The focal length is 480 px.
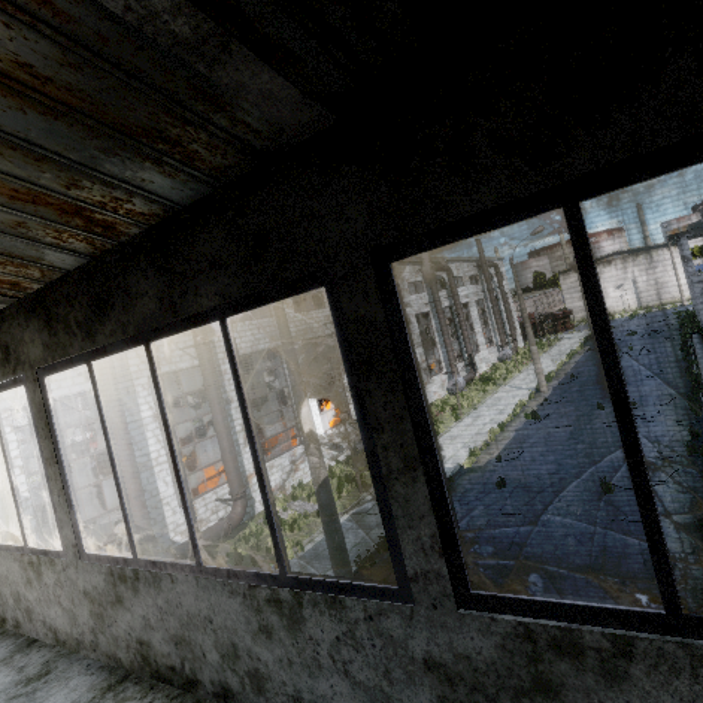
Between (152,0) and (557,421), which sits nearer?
(152,0)

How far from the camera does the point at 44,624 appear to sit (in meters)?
4.49

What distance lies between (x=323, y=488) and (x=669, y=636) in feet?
36.4

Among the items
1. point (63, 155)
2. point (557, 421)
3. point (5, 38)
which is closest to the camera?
point (5, 38)

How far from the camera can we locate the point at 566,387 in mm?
30392

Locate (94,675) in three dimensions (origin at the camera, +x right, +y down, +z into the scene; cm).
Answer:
(-190, 240, 380)

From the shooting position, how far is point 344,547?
1240 centimetres

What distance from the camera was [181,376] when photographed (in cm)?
6869

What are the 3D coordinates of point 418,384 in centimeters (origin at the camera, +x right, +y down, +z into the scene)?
(28, 13, 197)

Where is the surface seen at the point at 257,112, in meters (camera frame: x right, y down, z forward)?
(-0.38, -0.98, 1.90)

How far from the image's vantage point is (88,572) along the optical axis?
12.6ft

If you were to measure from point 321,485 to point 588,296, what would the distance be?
1140 centimetres

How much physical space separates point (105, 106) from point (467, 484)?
1856cm

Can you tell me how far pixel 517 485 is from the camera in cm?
1717

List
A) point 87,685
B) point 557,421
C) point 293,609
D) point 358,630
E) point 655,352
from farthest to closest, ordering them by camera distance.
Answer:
point 655,352 > point 557,421 > point 87,685 > point 293,609 > point 358,630

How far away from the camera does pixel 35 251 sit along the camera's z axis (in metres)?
3.04

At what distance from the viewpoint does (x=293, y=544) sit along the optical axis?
17172 millimetres

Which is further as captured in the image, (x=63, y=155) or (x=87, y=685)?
(x=87, y=685)

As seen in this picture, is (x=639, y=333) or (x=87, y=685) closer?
(x=87, y=685)

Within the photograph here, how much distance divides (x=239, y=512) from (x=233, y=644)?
17349mm

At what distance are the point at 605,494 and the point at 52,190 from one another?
16.3m

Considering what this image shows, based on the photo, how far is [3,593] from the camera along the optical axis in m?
4.94

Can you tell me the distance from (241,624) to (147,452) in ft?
54.8
